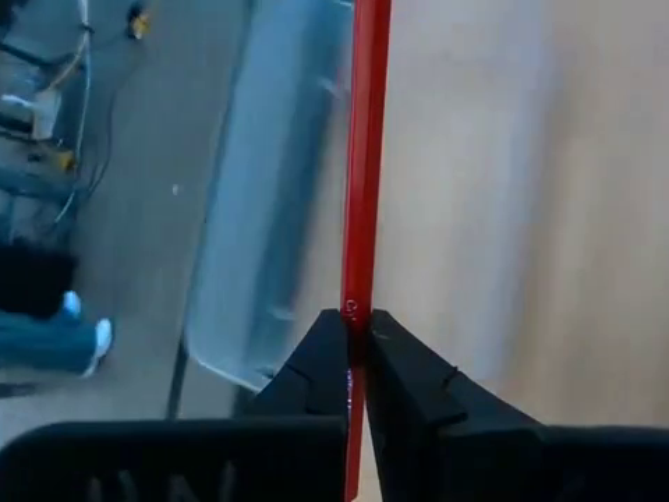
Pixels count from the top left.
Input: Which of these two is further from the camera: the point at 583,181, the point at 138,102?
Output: the point at 138,102
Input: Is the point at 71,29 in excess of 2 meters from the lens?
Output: yes
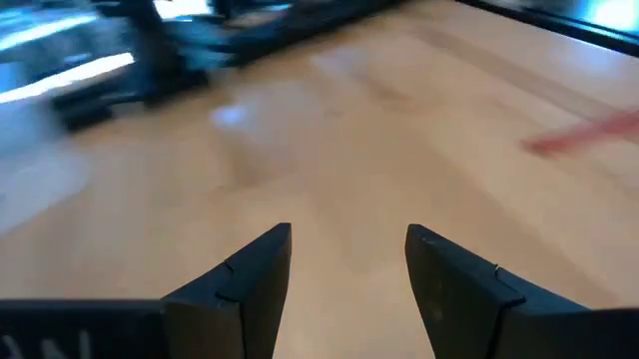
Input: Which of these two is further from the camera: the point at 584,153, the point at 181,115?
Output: the point at 181,115
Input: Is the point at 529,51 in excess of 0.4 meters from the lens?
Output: no
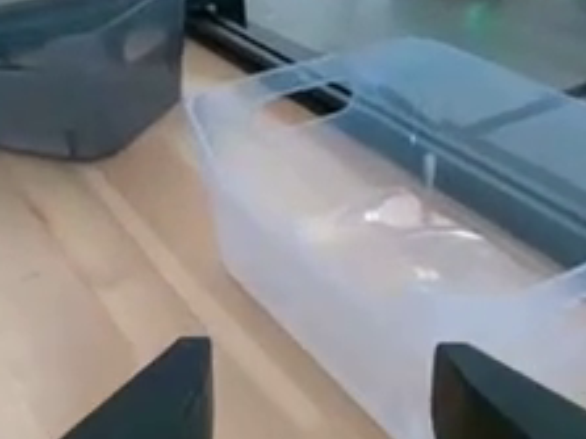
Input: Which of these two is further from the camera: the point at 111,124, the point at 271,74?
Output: the point at 111,124
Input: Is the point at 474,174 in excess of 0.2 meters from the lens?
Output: yes
